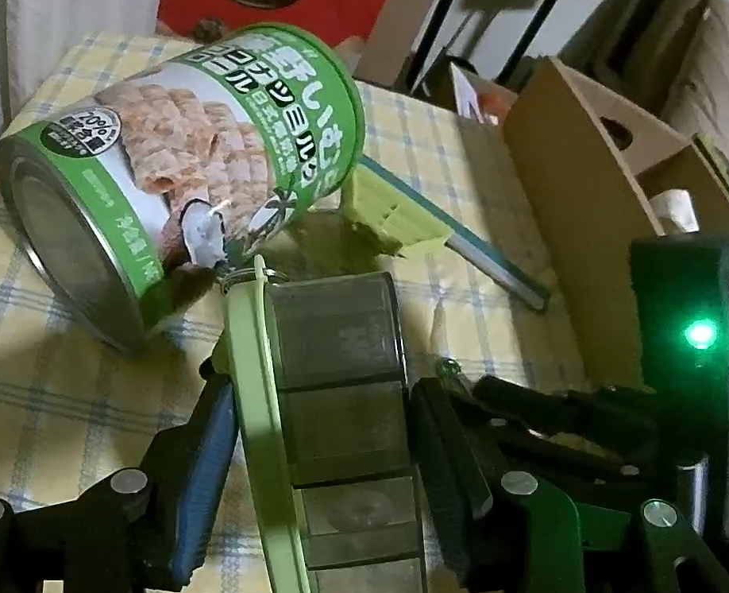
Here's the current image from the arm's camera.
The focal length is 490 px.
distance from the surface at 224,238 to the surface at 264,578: 12.9 cm.
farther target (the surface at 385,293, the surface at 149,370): The surface at 149,370.
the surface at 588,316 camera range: 29.7 cm.
